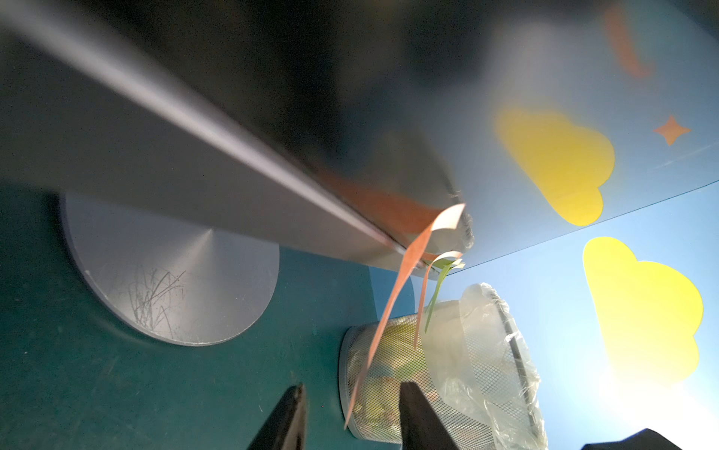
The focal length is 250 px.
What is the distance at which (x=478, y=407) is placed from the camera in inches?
12.26

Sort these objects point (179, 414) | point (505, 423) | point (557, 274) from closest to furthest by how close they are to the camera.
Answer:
point (179, 414) → point (505, 423) → point (557, 274)

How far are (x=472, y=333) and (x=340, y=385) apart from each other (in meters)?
0.220

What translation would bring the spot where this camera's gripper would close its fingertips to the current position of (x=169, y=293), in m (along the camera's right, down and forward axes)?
(-0.140, -0.013, 0.094)

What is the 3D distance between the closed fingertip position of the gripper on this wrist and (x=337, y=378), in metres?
0.360

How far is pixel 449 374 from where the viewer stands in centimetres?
33.2

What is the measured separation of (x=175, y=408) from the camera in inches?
7.36

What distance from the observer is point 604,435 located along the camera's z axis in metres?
0.551

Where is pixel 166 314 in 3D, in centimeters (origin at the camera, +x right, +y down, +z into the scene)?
(-13.9, 5.2, 18.5)

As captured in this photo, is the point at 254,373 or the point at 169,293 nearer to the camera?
the point at 169,293

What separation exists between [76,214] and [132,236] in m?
0.030

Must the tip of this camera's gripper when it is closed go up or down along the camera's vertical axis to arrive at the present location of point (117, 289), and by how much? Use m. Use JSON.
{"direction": "up", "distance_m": 0.021}

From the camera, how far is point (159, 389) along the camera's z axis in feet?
0.591

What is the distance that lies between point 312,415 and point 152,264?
0.894 ft

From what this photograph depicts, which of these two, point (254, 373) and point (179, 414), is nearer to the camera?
point (179, 414)

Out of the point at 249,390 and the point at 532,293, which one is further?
the point at 532,293

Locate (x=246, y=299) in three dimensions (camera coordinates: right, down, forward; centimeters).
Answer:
(-11.1, 5.8, 25.7)

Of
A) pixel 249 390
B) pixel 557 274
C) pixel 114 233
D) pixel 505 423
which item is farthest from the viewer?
pixel 557 274

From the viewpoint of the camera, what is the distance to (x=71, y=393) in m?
0.140

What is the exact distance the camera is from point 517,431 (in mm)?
298

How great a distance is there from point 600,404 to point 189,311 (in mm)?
821

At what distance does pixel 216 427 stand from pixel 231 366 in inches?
1.77

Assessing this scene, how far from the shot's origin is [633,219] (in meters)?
0.557

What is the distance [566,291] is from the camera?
0.596m

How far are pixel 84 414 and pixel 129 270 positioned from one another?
79 mm

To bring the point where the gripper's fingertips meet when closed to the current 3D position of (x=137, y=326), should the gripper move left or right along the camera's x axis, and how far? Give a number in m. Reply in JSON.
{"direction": "left", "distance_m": 0.145}

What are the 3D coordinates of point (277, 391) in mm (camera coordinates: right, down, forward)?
(-89, 162, 287)
